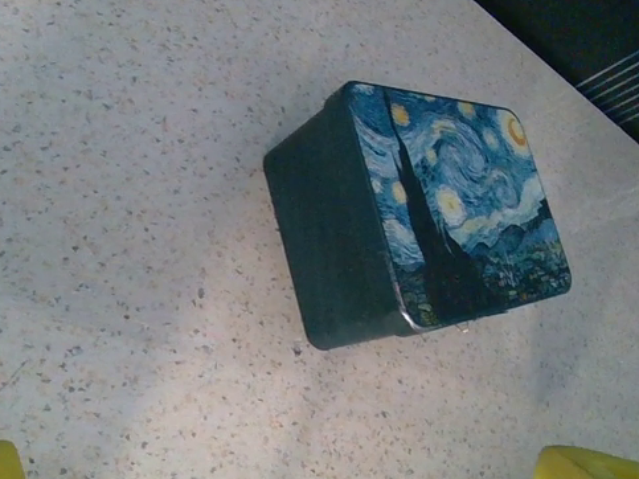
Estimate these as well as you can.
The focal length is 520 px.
Find the distance between the starry-print box at <414, 215> and the camera. (Unit: millimetres) Answer: The range from the camera to the starry-print box at <414, 215> is 255mm.
In the real world, how wide is the starry-print box at <414, 215>? (Unit: millimetres) Answer: The span of the starry-print box at <414, 215> from edge to edge is 128mm.
